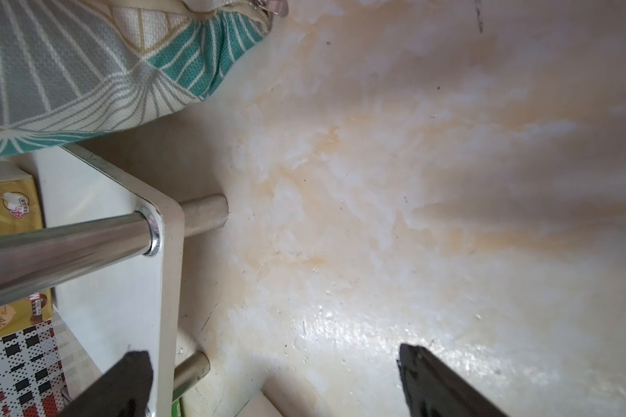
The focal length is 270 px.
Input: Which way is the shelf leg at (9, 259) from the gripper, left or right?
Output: Left.
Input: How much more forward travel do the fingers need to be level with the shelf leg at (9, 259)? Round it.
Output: About 4 centimeters.
